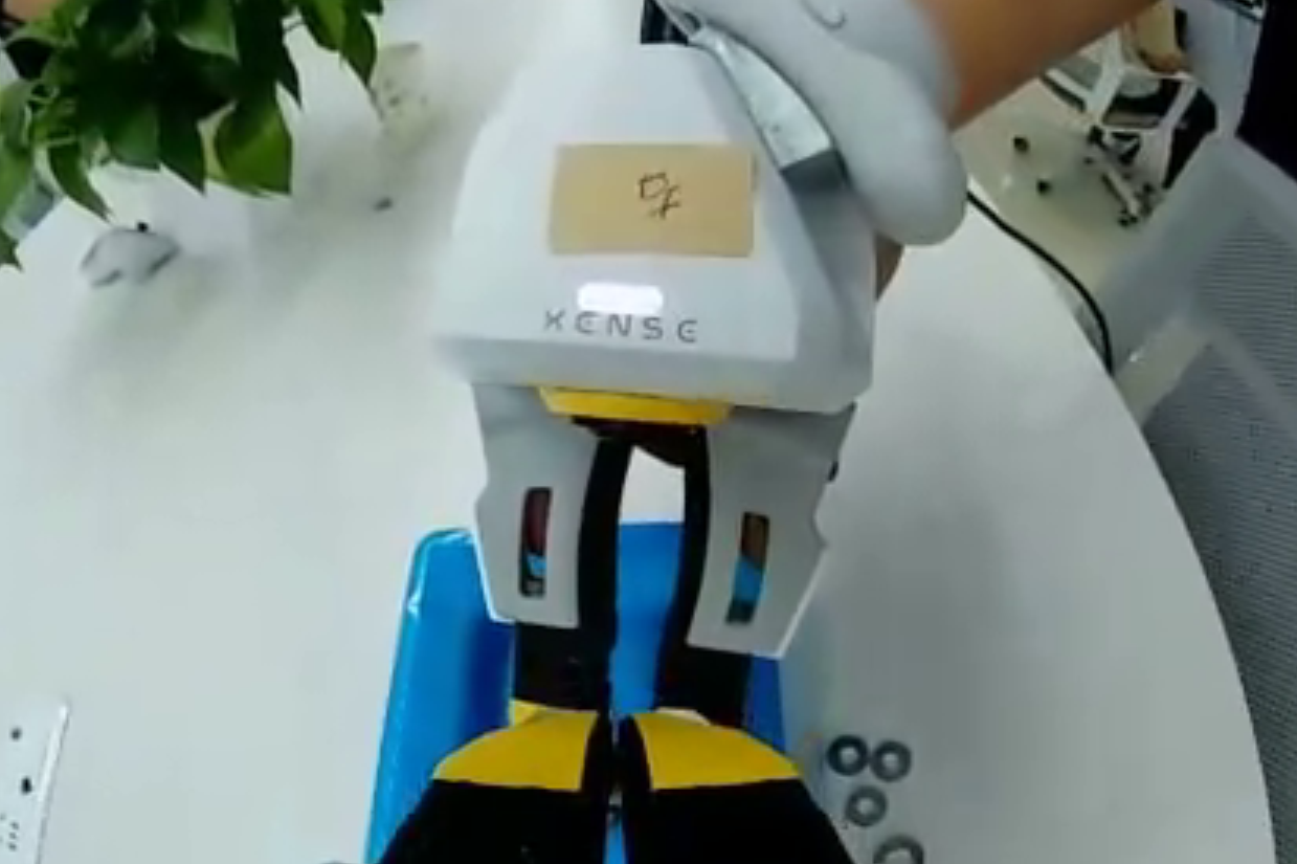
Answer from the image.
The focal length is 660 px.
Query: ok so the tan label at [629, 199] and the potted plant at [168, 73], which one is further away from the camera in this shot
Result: potted plant
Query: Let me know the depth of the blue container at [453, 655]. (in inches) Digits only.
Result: 9.1
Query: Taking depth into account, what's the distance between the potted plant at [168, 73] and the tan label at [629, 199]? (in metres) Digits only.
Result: 0.426
